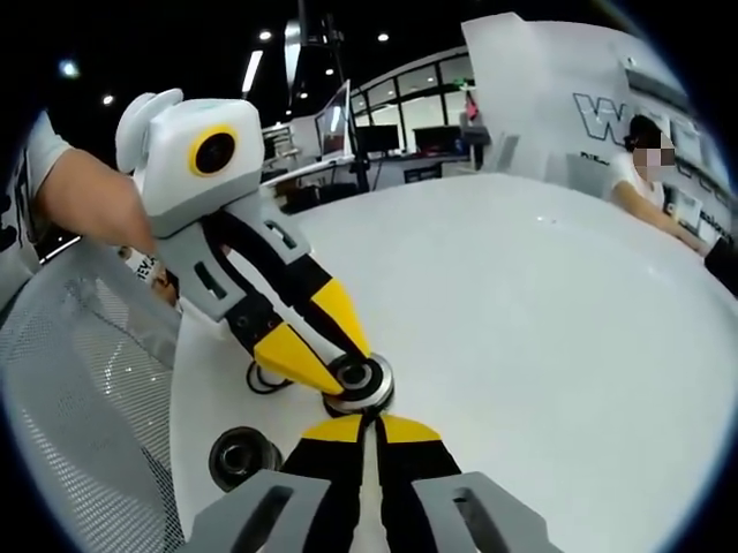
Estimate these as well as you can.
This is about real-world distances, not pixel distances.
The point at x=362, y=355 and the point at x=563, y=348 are 5.5 inches apart.
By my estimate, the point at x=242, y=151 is 3.6 inches from the camera.
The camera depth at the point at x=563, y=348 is 5.1 inches.
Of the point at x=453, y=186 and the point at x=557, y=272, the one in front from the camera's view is the point at x=557, y=272.
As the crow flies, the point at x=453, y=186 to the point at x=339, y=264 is 19.1 inches.
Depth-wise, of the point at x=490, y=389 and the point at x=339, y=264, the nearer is the point at x=490, y=389.
